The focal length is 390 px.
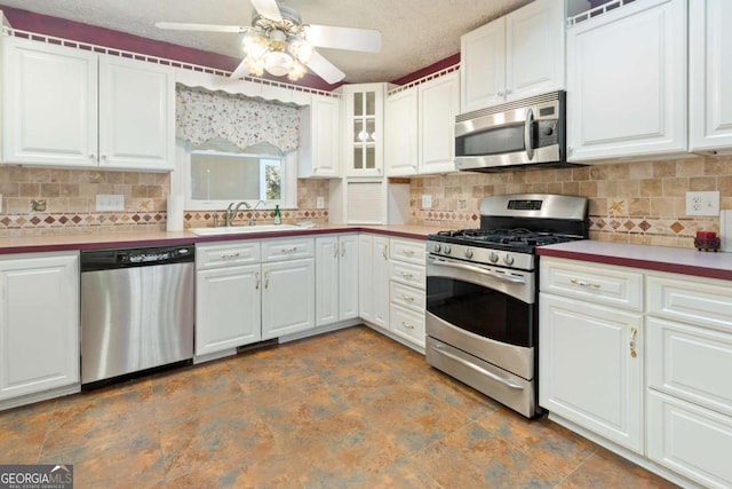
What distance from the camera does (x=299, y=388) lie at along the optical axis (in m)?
2.36

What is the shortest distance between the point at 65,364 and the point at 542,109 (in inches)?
121

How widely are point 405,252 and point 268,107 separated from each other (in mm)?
1846

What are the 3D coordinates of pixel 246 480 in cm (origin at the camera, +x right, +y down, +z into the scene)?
(-49, 96, 158)

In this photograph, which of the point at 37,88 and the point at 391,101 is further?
the point at 391,101

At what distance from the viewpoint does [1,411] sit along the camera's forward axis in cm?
208

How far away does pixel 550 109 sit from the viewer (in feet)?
7.13

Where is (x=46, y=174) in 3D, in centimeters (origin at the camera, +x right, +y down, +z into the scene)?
(-213, -47, 259)

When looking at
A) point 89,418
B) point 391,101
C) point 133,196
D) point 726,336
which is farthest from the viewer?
point 391,101

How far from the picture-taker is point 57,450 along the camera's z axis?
5.76 feet

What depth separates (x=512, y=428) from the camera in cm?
195

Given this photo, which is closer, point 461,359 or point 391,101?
point 461,359

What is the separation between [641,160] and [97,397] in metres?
3.31

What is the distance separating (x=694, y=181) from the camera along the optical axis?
195 centimetres

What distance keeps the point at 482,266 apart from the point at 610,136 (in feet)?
3.02

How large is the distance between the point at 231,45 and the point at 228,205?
1279mm

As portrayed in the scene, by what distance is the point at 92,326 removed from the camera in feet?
7.44

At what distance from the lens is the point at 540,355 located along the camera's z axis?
6.48 ft

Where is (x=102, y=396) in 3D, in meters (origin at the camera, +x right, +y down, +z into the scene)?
(-1.53, 0.88, 2.25)

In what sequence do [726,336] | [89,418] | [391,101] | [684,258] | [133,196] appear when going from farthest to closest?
1. [391,101]
2. [133,196]
3. [89,418]
4. [684,258]
5. [726,336]

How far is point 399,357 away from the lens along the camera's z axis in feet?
9.29

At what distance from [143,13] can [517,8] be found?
2.40 meters

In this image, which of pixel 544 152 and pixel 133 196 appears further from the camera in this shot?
pixel 133 196
